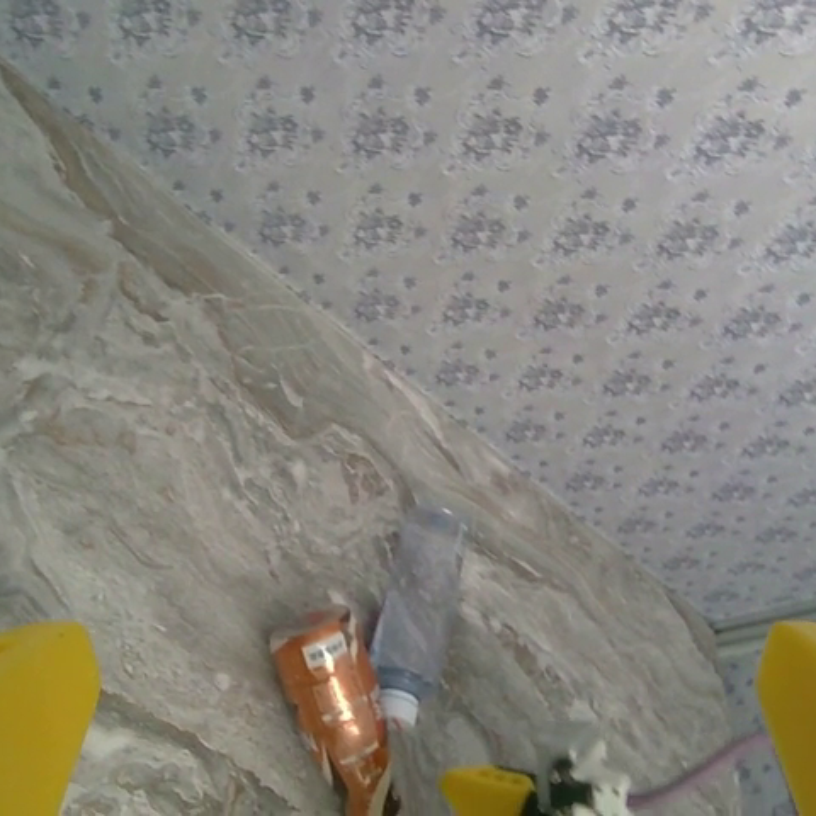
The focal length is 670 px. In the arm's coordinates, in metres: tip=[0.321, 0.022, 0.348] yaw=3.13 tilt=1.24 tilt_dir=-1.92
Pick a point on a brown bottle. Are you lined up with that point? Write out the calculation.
Brown bottle: pixel (318, 653)
Spot straight below the gripper: left of the picture
Gap right in the picture ≈ 0.178 m
Gap up in the picture ≈ 0.102 m
Picture right, in the arm's axes = (cos(yaw), sin(yaw)) = (cos(3.13), sin(3.13)) = (-1.000, 0.012)
Picture up, in the arm's axes = (-sin(yaw), cos(yaw)) = (-0.012, -1.000)
Move = gap right × picture right + gap up × picture up = 0.178 × (-1.000, 0.012) + 0.102 × (-0.012, -1.000) = (-0.179, -0.100) m
Goal = tip + move = (0.321, 0.022) + (-0.179, -0.100) = (0.142, -0.078) m
Distance to move = √((-0.179)² + (-0.100)²) = 0.205 m
Lined up (within 0.02 m)? 0.205 ≥ 0.02, so no
